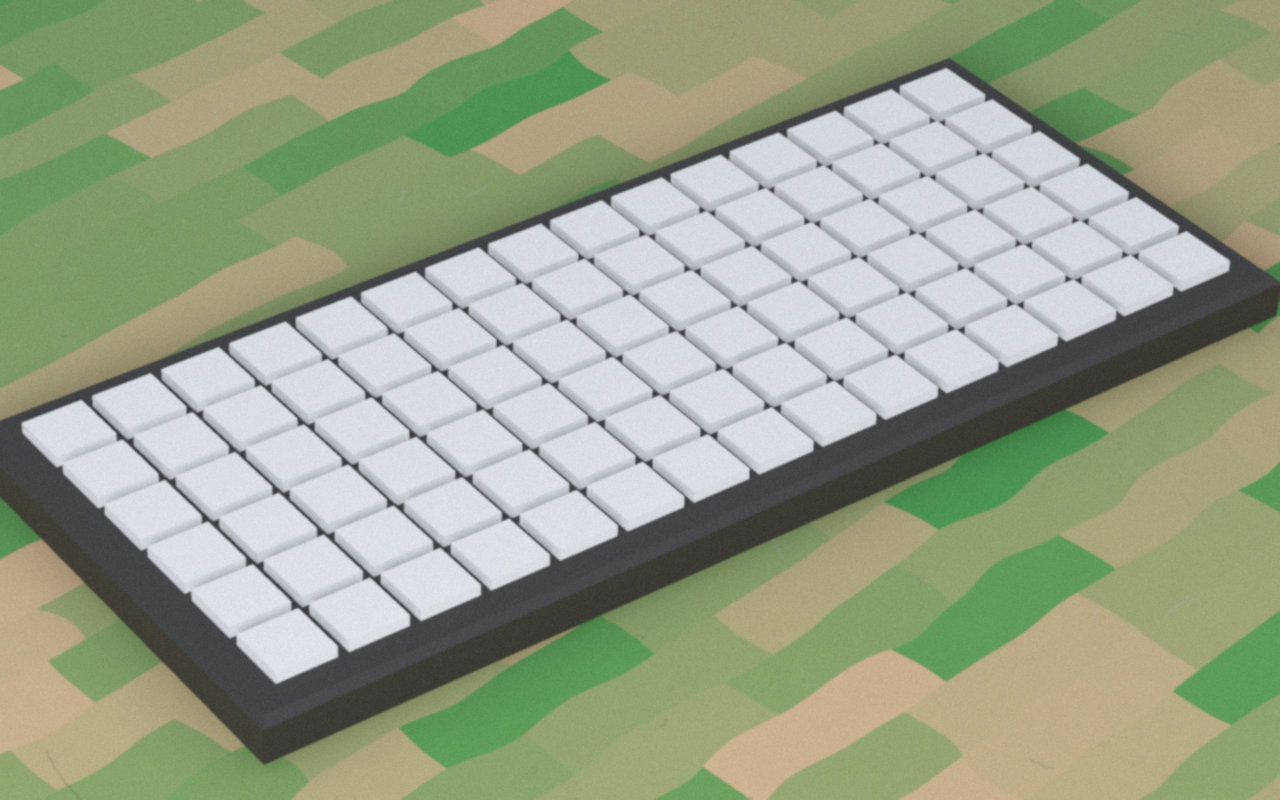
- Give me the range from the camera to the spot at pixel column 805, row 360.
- 1.002 m
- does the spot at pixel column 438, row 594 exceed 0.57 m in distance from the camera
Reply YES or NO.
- YES
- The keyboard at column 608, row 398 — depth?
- 0.987 m
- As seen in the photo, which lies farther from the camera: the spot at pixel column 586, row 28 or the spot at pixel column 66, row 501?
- the spot at pixel column 586, row 28
